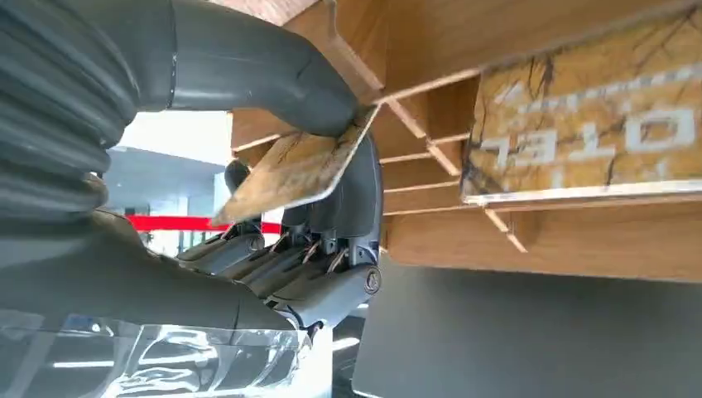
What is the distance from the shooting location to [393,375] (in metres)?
0.25

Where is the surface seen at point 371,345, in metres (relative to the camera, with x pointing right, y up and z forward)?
(0.015, -0.109, 0.272)

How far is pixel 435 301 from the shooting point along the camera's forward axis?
0.26 m

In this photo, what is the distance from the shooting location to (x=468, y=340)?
232mm

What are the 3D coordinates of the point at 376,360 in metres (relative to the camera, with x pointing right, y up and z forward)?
(0.018, -0.117, 0.265)

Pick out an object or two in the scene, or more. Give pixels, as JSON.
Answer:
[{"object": "card", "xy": [294, 171]}, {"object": "rack", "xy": [464, 33]}]

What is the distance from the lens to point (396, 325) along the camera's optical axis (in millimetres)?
267

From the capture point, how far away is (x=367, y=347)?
0.27m

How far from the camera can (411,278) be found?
27.4 centimetres

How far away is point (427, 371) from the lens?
0.785 ft

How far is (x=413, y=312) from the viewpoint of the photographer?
262 mm
